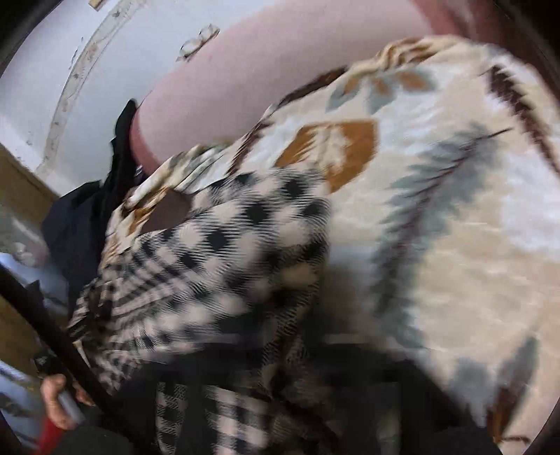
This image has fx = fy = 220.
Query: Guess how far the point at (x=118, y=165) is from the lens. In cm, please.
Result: Roughly 43.8 cm
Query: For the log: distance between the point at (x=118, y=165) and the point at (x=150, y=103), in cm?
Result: Roughly 19.8 cm
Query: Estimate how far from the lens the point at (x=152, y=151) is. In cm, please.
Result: Roughly 40.2 cm
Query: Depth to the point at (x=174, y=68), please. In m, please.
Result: Roughly 0.317 m
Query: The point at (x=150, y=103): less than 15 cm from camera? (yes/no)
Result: No
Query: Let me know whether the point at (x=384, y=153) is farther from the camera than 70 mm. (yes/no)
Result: Yes
